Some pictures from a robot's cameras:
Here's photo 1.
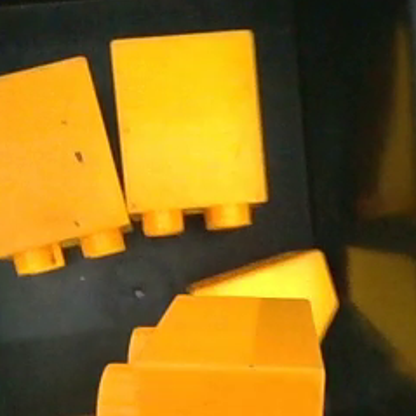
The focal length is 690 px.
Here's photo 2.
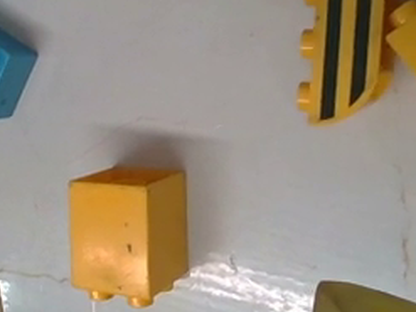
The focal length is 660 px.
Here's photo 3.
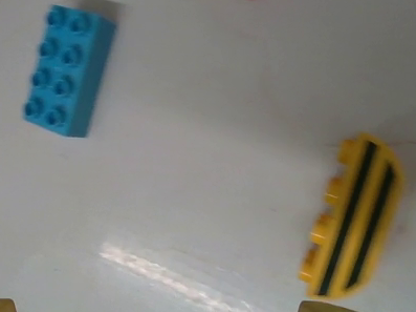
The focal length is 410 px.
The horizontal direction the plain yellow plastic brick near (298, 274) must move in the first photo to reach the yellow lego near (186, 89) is left.
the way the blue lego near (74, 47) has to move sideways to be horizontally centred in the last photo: right.
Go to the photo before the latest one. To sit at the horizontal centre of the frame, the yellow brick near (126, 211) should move right.
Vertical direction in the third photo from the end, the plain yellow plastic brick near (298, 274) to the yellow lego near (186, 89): up.
